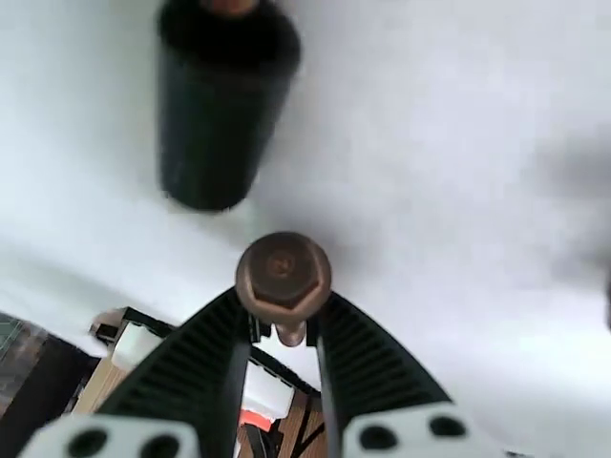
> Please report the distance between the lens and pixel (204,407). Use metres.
The estimated depth of pixel (204,407) from the camera is 0.083m.
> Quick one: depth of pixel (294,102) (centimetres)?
The estimated depth of pixel (294,102) from the camera is 8.1cm.
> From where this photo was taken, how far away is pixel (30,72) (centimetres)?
Pixel (30,72) appears at a camera distance of 9.5cm.
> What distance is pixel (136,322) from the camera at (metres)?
Pixel (136,322) sits 0.221m from the camera.
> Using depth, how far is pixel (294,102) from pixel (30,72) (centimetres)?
A string stretched from pixel (294,102) to pixel (30,72) would measure 6.2cm.
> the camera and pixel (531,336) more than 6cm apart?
Yes
